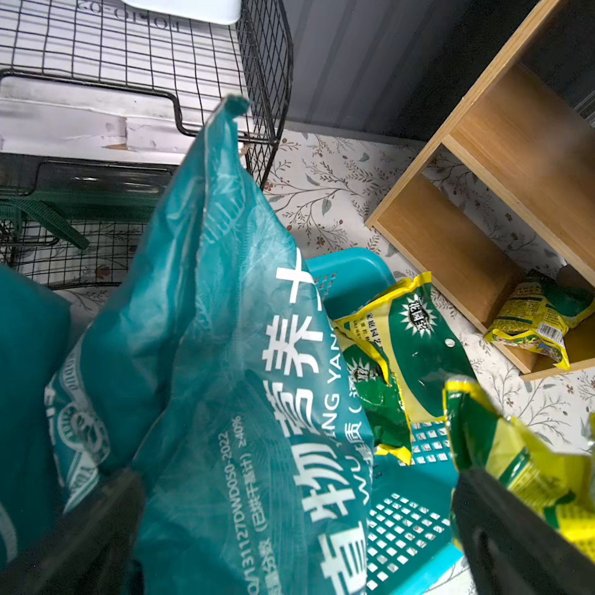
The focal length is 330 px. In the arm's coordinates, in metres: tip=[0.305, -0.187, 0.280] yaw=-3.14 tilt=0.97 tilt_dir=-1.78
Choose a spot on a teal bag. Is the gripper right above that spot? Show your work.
Teal bag: at (226, 385)
Spot straight below the gripper: (264, 483)
Error right in the image ~ -0.017 m
Error up in the image ~ 0.036 m
Image right, in the arm's axes = (cos(yaw), sin(yaw)) = (cos(-3.14), sin(-3.14)) = (-1.000, -0.002)
Image up, in the arm's axes = (-sin(yaw), cos(yaw)) = (0.002, -1.000)
Move = error right * image right + error up * image up = -0.017 * (-1.000, -0.002) + 0.036 * (0.002, -1.000) = (0.017, -0.036) m
New position = tip + move = (0.305, -0.187) + (0.017, -0.036) = (0.322, -0.223) m
Distance to move = sqrt(0.017**2 + (-0.036)**2) = 0.040 m
Lined up (within 0.02 m)? 0.040 >= 0.02, so no
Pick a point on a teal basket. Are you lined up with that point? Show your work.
Teal basket: at (411, 550)
Spot straight below the gripper: (264, 483)
Error right in the image ~ 0.158 m
Error up in the image ~ -0.049 m
Image right, in the arm's axes = (cos(yaw), sin(yaw)) = (cos(-3.14), sin(-3.14)) = (-1.000, -0.002)
Image up, in the arm's axes = (-sin(yaw), cos(yaw)) = (0.002, -1.000)
Move = error right * image right + error up * image up = 0.158 * (-1.000, -0.002) + (-0.049) * (0.002, -1.000) = (-0.158, 0.049) m
New position = tip + move = (0.305, -0.187) + (-0.158, 0.049) = (0.147, -0.138) m
Distance to move = sqrt((-0.158)**2 + 0.049**2) = 0.165 m
Lined up (within 0.02 m)? 0.165 >= 0.02, so no
